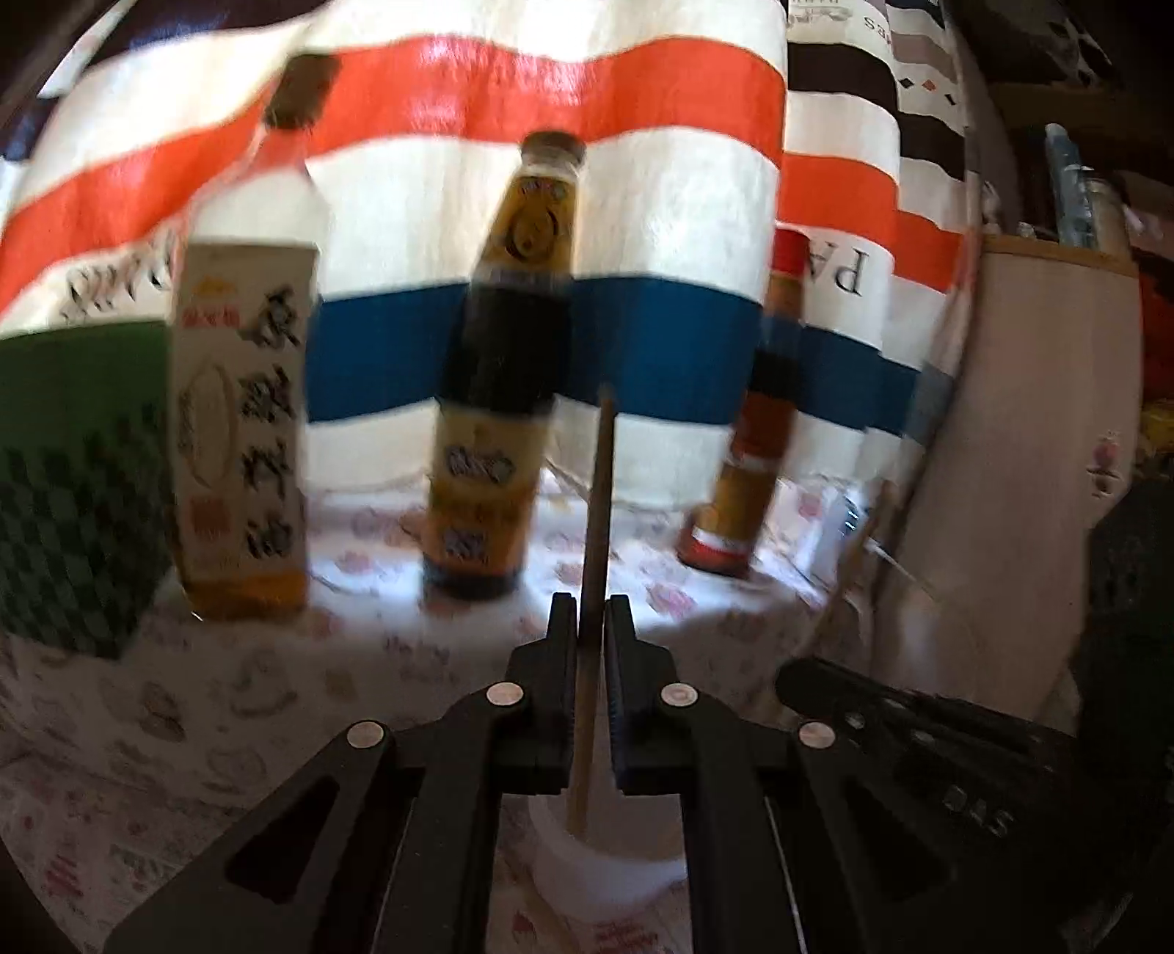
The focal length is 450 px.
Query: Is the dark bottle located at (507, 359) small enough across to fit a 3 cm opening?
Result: No
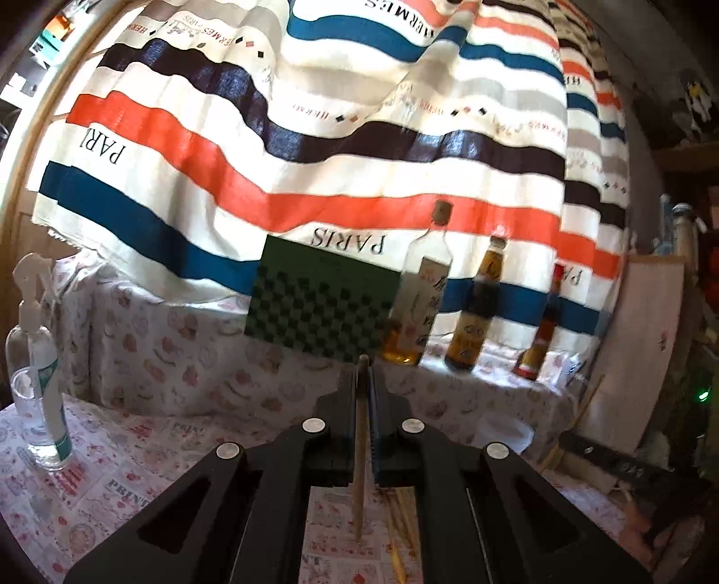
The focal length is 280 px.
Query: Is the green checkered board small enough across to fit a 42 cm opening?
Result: Yes
